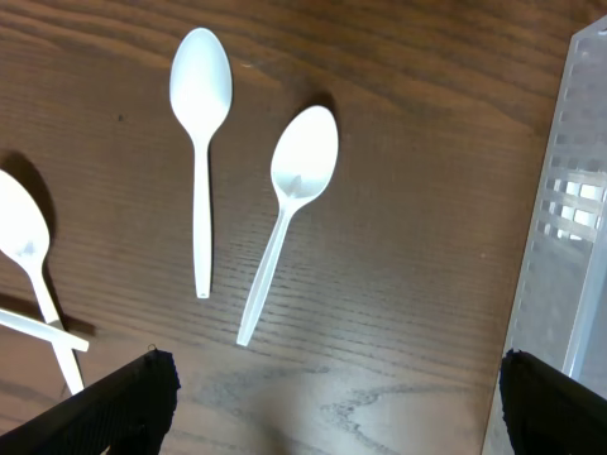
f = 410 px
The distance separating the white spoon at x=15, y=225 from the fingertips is 0.259 m.
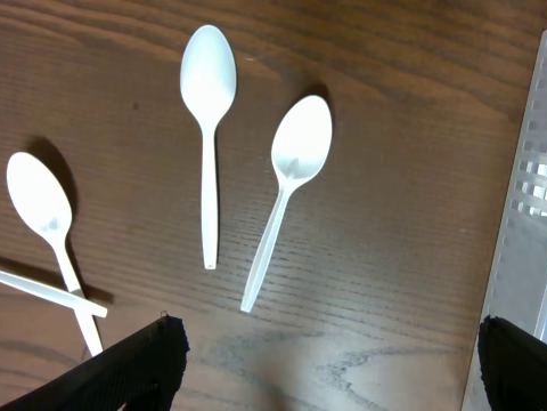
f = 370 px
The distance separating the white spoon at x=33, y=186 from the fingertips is 0.259 m.
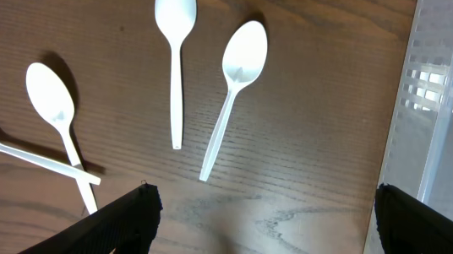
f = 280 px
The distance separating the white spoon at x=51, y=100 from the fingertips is 0.259 m.
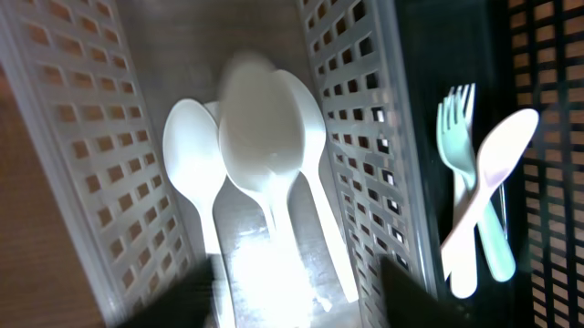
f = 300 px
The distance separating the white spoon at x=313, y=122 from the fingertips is 0.119 m.
